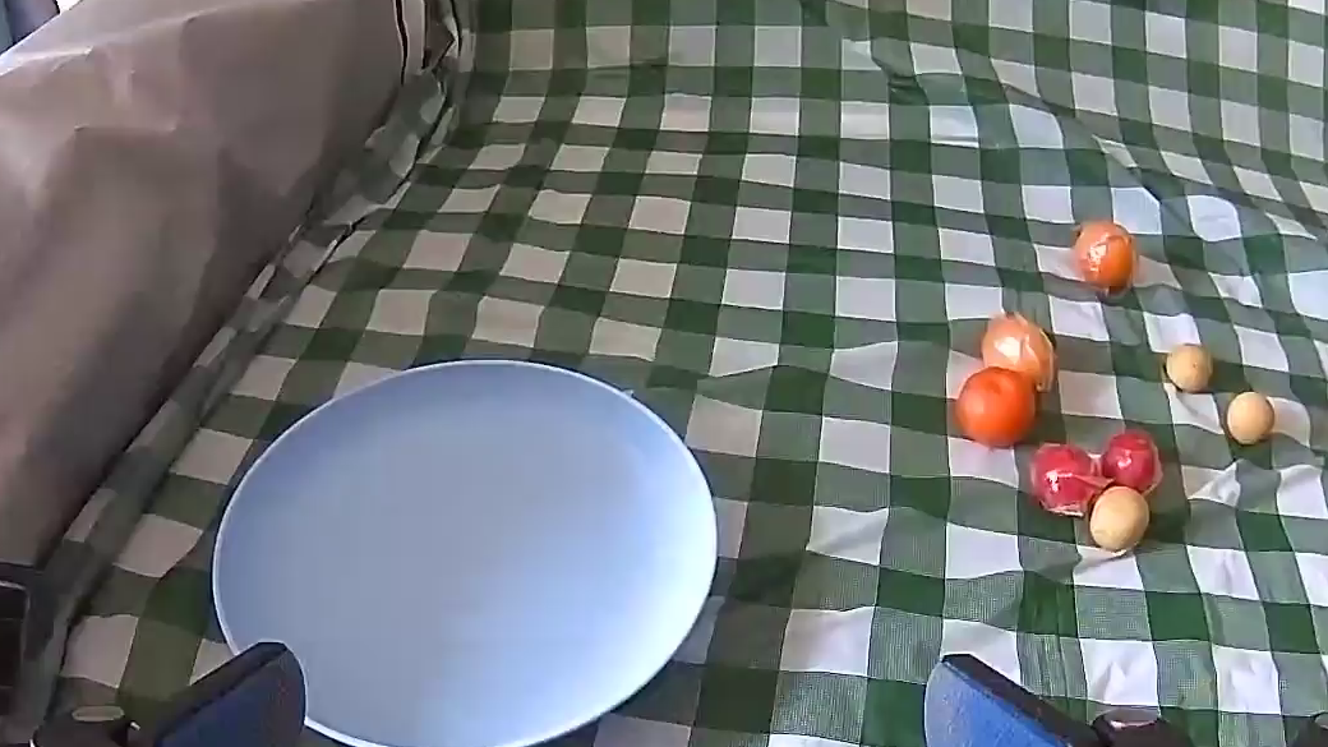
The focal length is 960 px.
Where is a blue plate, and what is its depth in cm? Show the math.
Position in the image: (480, 553)
Opposite edges: (221, 624), (709, 494)
Size in the image = √((709 − 221)² + (624 − 494)²) = 505 px
Real size ≈ 19.6 cm
Distance = focal length × real size ÷ size in the image = 960 × 19.6 ÷ 505 = 37.3 cm
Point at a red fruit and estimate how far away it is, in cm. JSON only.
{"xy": [1133, 460], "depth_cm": 38.3}
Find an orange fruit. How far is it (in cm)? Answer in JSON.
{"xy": [997, 402], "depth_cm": 41.6}
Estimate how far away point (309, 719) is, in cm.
30.5
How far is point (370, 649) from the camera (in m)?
0.348
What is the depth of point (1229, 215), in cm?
51.3
